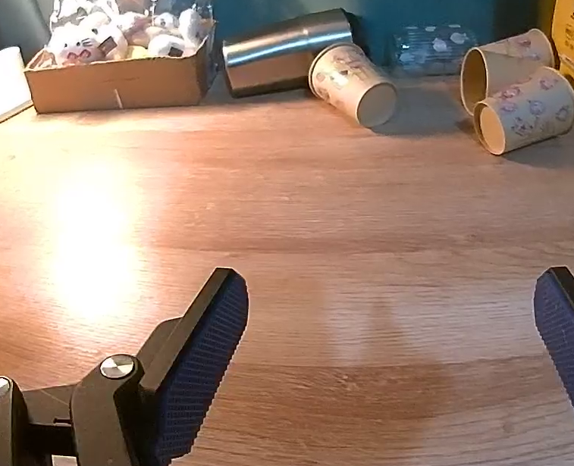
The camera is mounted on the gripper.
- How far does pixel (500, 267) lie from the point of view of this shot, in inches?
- Depth: 11.7 inches.
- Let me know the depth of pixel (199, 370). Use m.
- The depth is 0.095 metres.
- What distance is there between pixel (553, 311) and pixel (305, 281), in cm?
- approx 22.8 centimetres
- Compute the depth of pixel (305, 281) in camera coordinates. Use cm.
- About 31.8 centimetres from the camera.
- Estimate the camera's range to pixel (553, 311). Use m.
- I'd estimate 0.096 metres.
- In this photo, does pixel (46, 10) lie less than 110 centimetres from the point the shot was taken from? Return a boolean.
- true
